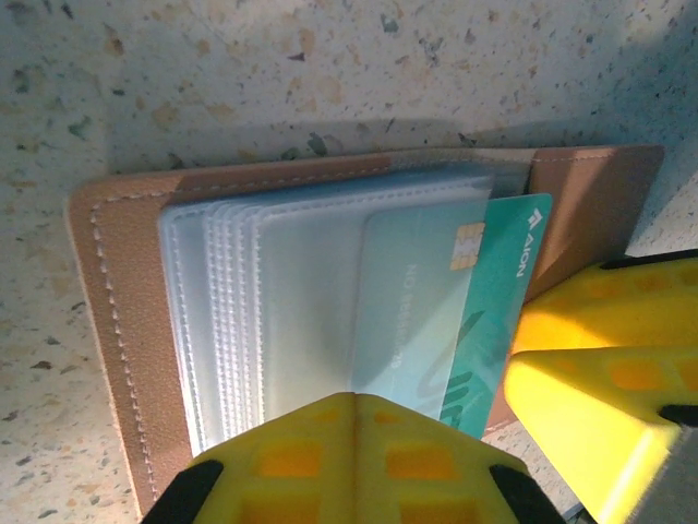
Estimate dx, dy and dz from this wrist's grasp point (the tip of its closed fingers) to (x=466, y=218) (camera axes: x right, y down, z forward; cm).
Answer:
(2.5, -4.4, 0.1)

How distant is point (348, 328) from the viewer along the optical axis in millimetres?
89

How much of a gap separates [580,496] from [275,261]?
9.1 cm

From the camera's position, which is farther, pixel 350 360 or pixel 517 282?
pixel 517 282

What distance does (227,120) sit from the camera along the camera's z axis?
73mm

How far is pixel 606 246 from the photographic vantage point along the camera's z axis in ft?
0.47

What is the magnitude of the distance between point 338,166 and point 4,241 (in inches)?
2.18

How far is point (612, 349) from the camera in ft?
0.34

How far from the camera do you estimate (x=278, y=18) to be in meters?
0.07

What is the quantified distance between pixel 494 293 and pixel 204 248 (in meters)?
0.07

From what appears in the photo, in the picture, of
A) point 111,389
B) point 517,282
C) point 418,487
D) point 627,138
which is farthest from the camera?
point 627,138

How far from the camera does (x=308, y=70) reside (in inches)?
3.00

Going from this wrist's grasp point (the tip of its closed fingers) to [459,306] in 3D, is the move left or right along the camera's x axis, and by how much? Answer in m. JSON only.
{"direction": "right", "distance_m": 0.026}

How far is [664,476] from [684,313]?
0.05 meters

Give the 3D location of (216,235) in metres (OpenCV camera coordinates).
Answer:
(-0.023, -0.004, 0.073)

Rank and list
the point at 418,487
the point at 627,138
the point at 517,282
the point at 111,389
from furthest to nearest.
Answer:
the point at 627,138 → the point at 517,282 → the point at 111,389 → the point at 418,487

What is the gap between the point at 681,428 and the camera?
0.08 metres

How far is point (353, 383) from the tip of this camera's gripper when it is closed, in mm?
8

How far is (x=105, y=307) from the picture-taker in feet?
0.23

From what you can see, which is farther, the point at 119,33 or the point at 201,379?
the point at 201,379

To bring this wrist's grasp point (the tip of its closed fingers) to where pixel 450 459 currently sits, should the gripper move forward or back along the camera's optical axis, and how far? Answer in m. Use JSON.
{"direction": "back", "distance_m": 0.027}

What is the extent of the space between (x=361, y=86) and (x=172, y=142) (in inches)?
1.46

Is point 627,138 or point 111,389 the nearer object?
point 111,389

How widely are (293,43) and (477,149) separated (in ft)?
0.16

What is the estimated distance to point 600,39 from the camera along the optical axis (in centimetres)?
11.2

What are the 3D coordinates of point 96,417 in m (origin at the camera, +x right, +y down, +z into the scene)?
(-0.050, 0.031, 0.083)

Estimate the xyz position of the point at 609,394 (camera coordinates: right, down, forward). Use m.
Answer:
(0.056, 0.029, 0.091)
